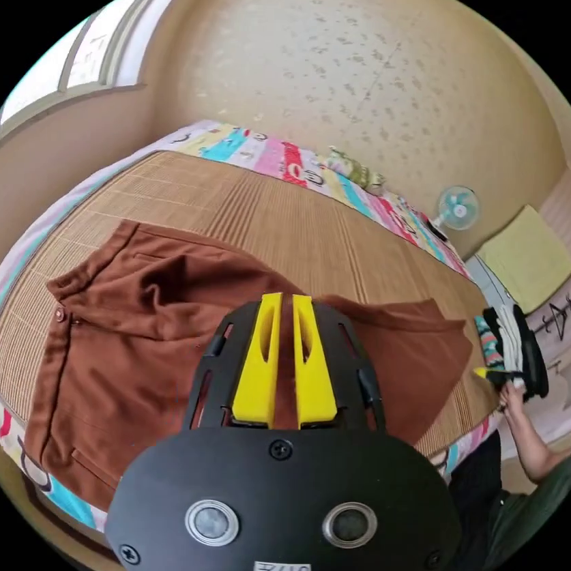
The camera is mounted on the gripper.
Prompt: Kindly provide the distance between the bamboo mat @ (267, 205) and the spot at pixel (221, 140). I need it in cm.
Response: 70.6cm

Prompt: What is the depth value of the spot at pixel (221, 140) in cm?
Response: 88.0cm

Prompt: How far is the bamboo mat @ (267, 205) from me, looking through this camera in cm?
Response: 57.9cm

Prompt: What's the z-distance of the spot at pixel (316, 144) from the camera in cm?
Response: 124.8cm

